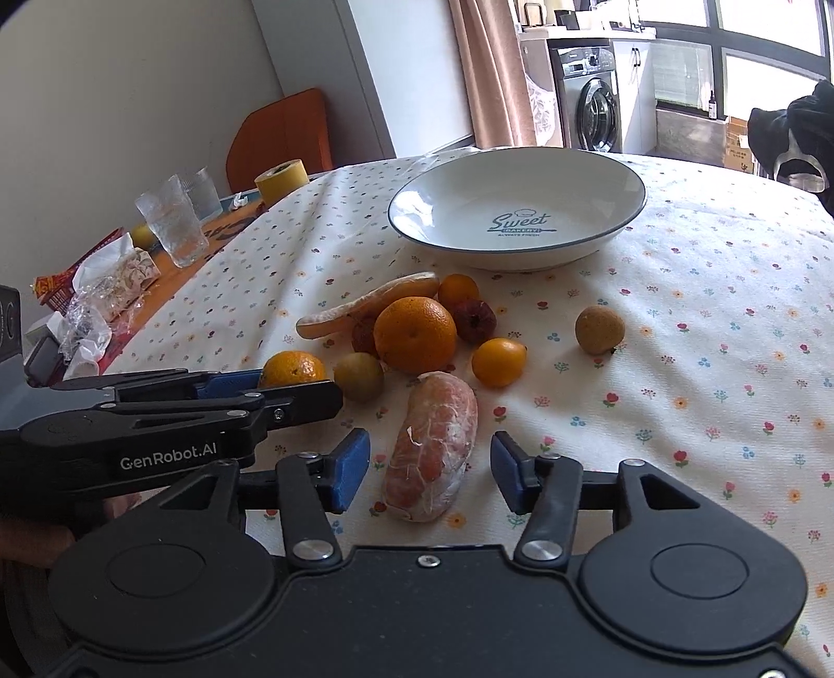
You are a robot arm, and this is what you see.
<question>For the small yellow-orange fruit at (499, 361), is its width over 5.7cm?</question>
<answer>no</answer>
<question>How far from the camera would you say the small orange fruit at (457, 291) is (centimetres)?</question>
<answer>Depth: 23.3cm.</answer>
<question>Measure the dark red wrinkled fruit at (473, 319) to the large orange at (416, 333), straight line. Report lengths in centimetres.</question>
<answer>Best guess: 3.6cm.</answer>
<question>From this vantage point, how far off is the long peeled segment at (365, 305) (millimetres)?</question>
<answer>228mm.</answer>
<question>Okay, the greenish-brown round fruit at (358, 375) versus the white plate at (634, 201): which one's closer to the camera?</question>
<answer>Should be the greenish-brown round fruit.</answer>
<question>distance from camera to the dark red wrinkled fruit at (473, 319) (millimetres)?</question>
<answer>Roughly 213mm.</answer>
